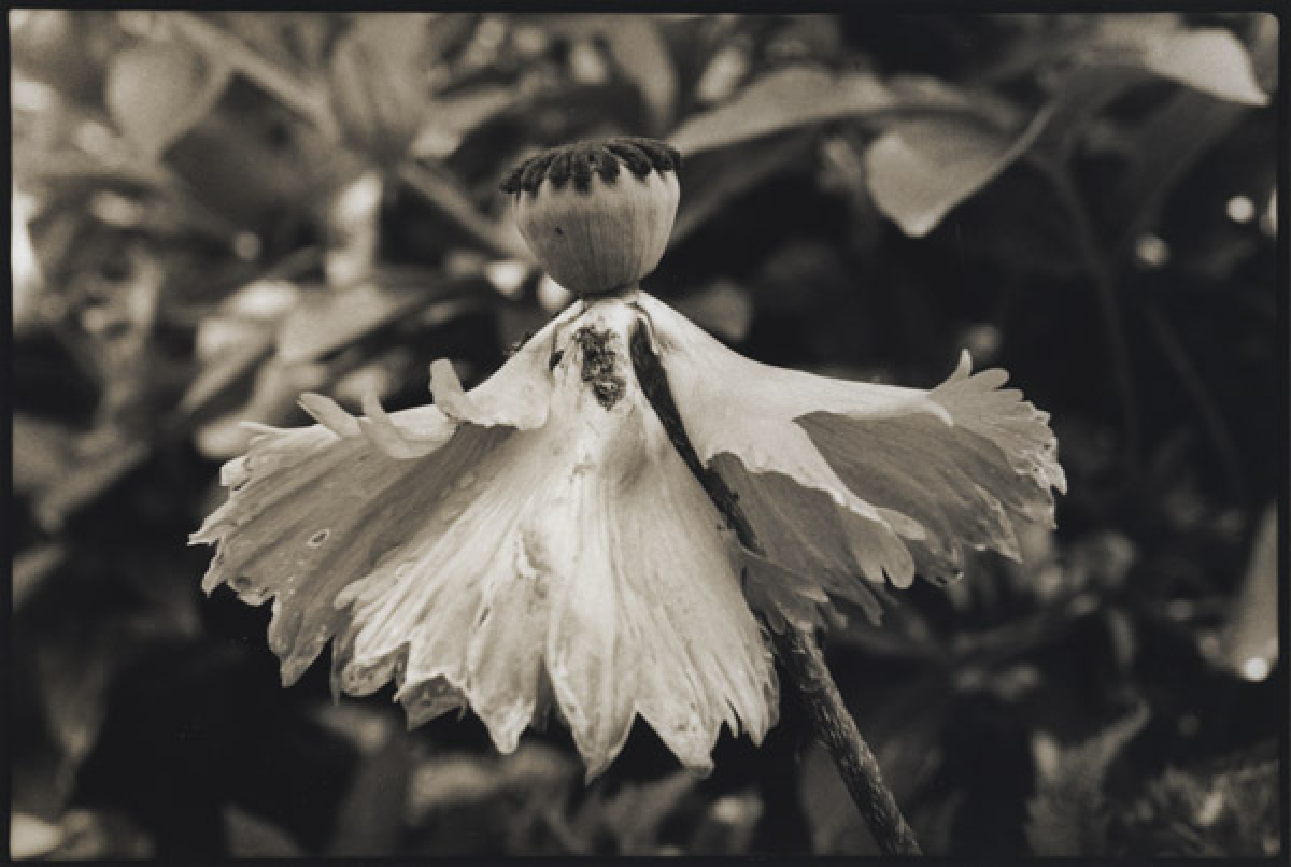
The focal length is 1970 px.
In this image, the depth of the wilted flower at [614, 526] is roughly 21cm.
Measured point to point, the white petal at [577, 584] and the wilted flower at [614, 526] are 1cm apart.
The camera is separated from the white petal at [577, 584] by 20cm.
The straight-line distance between point [1025, 463] and the flower stem at [790, 637] is 3cm.
Relative to the camera, the flower stem at [790, 637] sits at a depth of 21cm.
Along the camera's viewing axis, point [741, 706] is 20cm out.
Judging by eye, point [594, 670] is 19cm from the camera.
